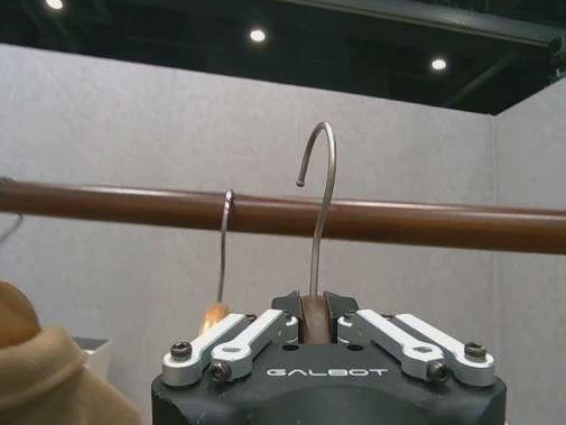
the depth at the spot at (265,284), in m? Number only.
1.836
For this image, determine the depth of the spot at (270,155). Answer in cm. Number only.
189.4
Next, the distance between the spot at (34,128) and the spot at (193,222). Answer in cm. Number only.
182.7
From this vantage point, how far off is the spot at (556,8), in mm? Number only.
3683
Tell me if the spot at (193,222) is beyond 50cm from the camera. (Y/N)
N
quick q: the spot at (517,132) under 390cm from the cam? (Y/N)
Y
